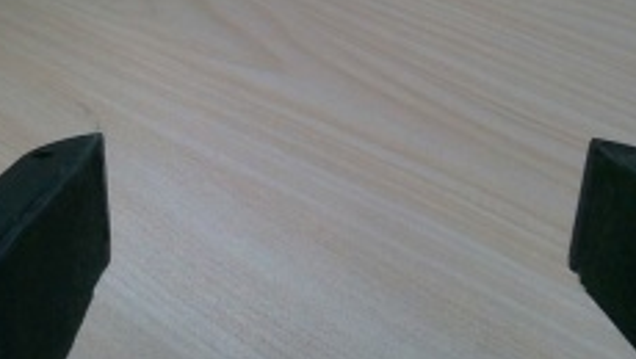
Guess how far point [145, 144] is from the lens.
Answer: 0.186 metres
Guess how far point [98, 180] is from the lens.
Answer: 0.095 metres
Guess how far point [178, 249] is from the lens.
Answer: 0.166 metres
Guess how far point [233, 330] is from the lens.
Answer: 0.154 metres
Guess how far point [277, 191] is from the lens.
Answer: 0.183 metres
